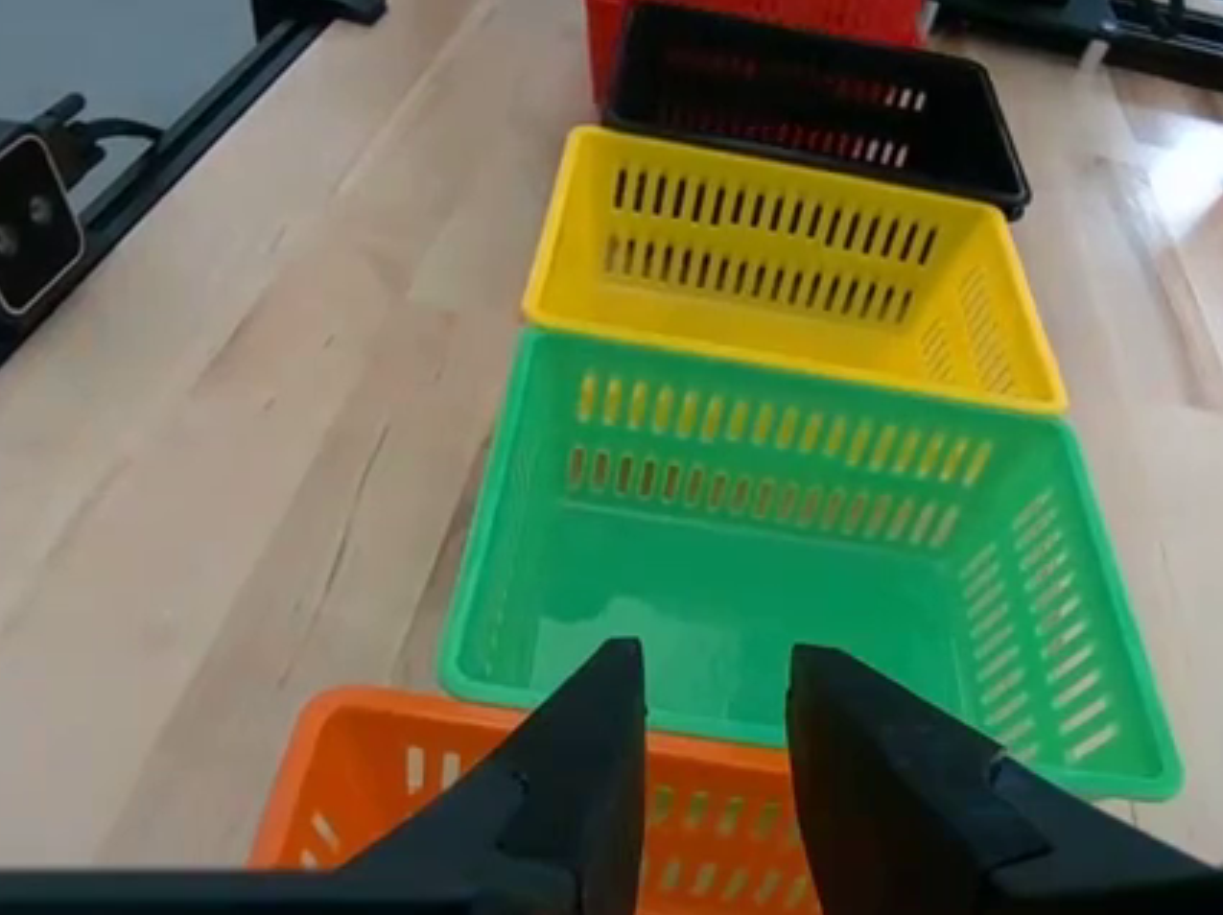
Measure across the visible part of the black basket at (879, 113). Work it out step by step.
True size ≈ 16.3 cm
Edge pixels: (621, 55), (1011, 143)
Apparent size = √((1011 - 621)² + (143 - 55)²) = 400 px
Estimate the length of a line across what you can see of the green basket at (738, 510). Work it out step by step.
True size ≈ 14.7 cm
Edge pixels: (478, 510), (1129, 613)
Apparent size = √((1129 - 478)² + (613 - 510)²) = 659 px
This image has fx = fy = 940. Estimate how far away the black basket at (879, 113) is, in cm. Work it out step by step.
Distance from the camera = focal length · true size / apparent size = 940 · 16.3 / 400 = 38.3 cm
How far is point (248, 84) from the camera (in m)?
0.408
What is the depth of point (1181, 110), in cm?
55.5
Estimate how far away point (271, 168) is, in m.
0.372
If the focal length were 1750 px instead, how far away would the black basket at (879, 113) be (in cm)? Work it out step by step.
Distance from the camera = focal length · true size / apparent size = 1750 · 16.3 / 400 = 71.3 cm
